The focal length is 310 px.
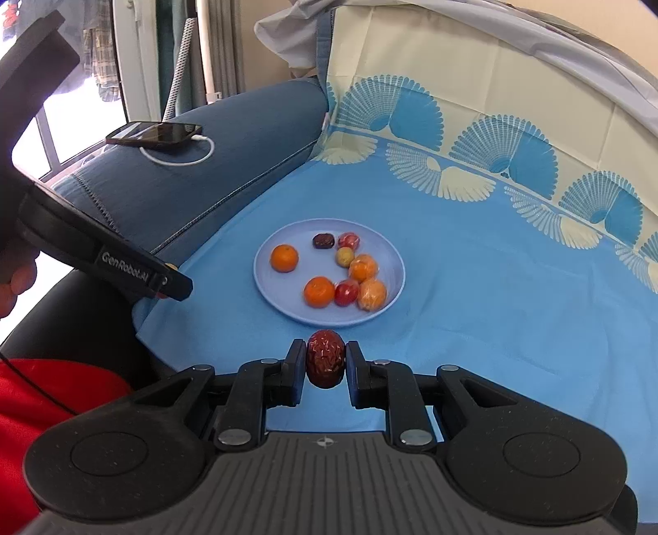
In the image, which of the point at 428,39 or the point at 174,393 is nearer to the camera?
the point at 174,393

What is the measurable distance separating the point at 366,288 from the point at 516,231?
0.38 meters

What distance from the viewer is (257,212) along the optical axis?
51.1cm

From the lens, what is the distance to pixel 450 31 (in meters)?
0.50

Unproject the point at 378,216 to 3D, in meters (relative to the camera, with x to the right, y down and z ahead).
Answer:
(0.091, -0.106, 0.538)

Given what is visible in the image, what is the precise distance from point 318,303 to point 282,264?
0.08 m

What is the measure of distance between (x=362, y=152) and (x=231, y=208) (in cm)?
37.9

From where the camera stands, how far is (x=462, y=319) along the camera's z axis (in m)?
0.38

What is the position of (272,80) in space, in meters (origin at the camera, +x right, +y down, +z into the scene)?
(-0.203, -0.724, 0.958)

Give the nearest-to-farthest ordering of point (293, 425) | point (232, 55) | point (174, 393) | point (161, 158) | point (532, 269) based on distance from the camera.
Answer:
point (174, 393) < point (293, 425) < point (161, 158) < point (532, 269) < point (232, 55)

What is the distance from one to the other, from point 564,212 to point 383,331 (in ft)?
1.98

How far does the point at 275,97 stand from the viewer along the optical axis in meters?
0.59

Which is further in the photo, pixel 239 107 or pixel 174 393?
pixel 239 107

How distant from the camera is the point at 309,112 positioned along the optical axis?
2.116 ft

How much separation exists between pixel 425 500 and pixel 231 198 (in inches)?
20.52

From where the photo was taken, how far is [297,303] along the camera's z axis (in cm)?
38.3

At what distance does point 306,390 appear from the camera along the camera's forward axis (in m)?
0.30

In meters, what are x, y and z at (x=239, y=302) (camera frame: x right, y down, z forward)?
(-0.113, 0.034, 0.379)

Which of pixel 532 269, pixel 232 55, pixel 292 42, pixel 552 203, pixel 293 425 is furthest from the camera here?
pixel 232 55

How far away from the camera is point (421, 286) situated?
0.42 meters

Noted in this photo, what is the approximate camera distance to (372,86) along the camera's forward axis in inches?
25.23

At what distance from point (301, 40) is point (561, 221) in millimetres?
811

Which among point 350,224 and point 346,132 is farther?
point 346,132
